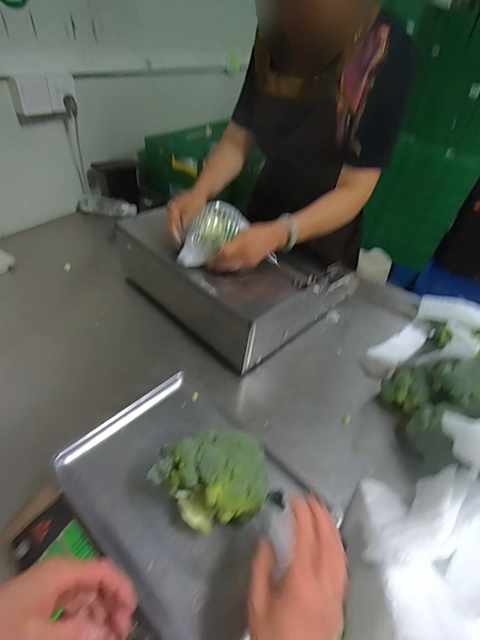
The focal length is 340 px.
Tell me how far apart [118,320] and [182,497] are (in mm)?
828

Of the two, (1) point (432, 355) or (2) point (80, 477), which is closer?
(2) point (80, 477)

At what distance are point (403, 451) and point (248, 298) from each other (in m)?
0.467

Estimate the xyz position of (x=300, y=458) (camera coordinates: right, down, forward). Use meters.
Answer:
(0.114, 0.261, 0.650)

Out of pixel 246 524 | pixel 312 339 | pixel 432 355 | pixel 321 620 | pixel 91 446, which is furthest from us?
pixel 312 339

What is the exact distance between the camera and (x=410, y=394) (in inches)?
28.25

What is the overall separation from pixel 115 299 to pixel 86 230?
32.9 cm

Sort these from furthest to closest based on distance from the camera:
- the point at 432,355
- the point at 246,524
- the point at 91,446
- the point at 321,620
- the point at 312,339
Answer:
the point at 312,339 > the point at 432,355 > the point at 91,446 > the point at 246,524 > the point at 321,620

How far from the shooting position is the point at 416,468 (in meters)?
0.672

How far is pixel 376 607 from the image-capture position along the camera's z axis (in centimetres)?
44.6

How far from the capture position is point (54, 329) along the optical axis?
111.3cm

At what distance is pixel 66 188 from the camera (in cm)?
156.2

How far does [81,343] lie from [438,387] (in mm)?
1039

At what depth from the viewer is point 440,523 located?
449mm

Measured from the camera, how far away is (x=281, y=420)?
0.711 meters

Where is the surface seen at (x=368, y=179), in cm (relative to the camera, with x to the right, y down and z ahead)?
(30.6, -33.3, 81.6)

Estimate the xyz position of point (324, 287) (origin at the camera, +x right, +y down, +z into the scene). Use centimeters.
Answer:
(21.3, -8.2, 86.6)

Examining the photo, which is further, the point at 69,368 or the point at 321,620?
the point at 69,368

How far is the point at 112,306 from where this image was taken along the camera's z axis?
3.772ft

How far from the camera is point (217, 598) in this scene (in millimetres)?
395

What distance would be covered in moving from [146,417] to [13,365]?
2.556 ft

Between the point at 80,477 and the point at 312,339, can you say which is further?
the point at 312,339

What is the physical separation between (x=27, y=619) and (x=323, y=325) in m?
0.821
